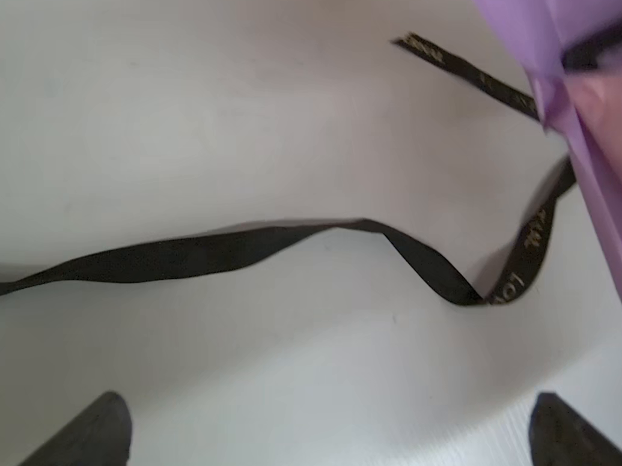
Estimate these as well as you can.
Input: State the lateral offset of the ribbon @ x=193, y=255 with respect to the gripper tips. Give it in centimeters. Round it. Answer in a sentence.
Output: Lining my fingers up with the ribbon @ x=193, y=255 takes a sideways move of 9 centimeters to the left.
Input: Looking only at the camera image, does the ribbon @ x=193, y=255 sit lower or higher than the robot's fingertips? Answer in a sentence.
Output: The ribbon @ x=193, y=255 is higher in the camera image.
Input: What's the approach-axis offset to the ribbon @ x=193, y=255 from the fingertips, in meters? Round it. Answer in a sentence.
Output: The approach-axis offset between the TCP and the ribbon @ x=193, y=255 is 0.16 meters.
